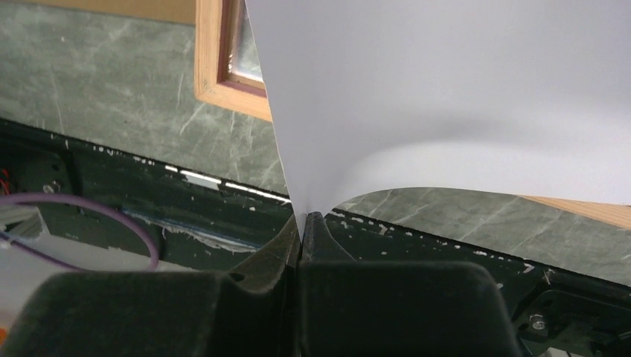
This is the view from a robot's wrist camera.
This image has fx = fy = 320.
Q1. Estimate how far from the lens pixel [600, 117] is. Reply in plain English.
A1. 17.3 centimeters, roughly.

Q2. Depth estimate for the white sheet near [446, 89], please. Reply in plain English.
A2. About 17.7 centimeters.

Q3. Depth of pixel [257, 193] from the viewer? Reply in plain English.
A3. The depth is 26.5 centimeters.

